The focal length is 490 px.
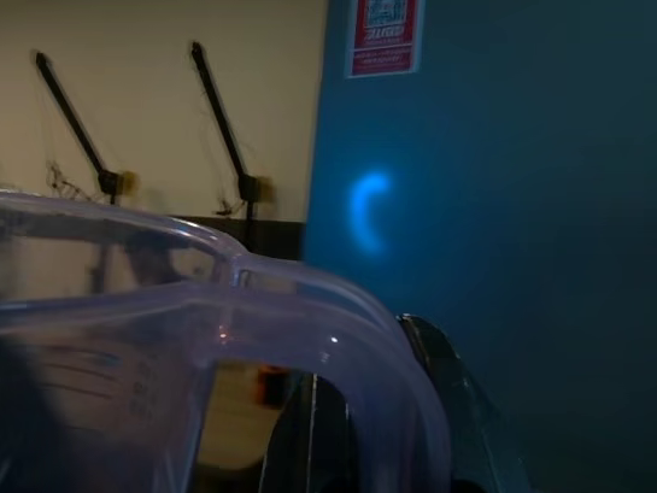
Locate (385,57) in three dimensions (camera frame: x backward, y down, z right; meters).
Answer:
(-0.443, -0.172, 0.051)

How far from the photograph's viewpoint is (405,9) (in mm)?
436

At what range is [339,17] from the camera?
0.461m

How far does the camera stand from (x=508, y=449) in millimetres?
68

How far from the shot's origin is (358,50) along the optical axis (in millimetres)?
453

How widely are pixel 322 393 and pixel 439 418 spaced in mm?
17

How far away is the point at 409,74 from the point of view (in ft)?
1.420

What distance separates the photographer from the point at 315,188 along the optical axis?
1.554 feet

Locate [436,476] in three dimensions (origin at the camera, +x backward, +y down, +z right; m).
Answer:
(-0.066, 0.031, 0.015)

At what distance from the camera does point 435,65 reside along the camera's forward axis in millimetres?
424

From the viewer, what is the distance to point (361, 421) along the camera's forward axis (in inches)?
2.81

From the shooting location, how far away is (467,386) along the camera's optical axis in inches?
2.90

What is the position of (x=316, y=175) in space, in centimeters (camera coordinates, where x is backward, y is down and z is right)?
(-47.3, -6.9, -1.2)
